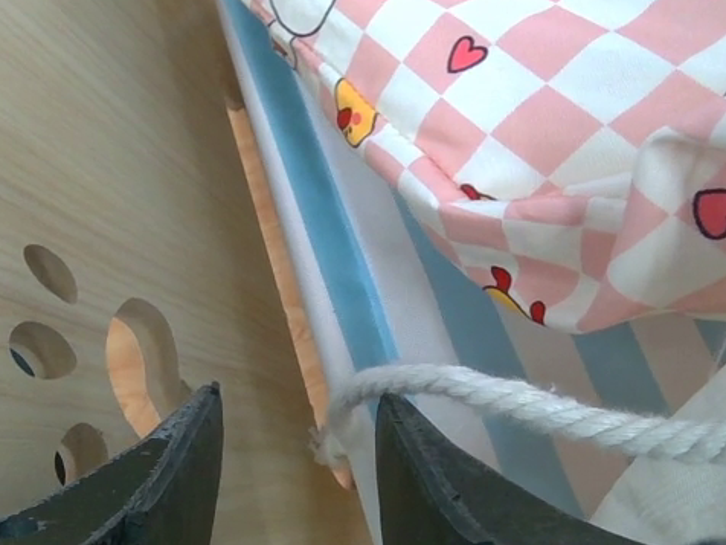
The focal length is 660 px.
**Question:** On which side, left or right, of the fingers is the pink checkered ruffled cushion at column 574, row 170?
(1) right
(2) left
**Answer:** 1

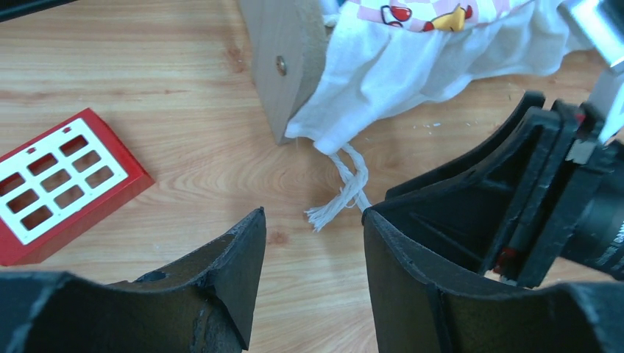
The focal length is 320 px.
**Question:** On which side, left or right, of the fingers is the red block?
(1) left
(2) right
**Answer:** 1

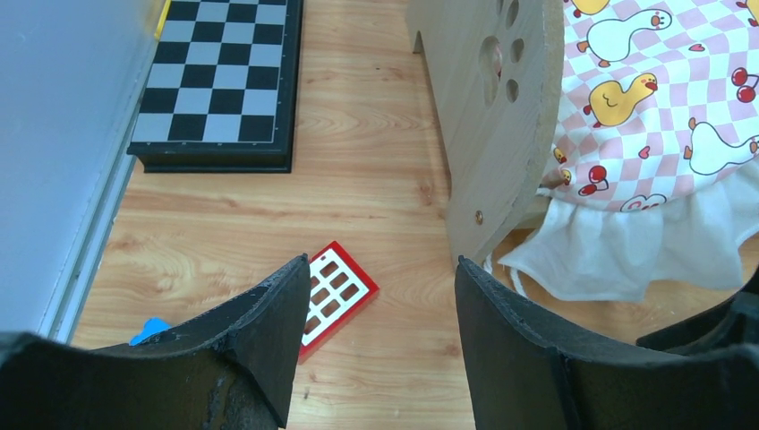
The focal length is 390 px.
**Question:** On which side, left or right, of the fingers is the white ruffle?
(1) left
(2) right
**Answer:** 2

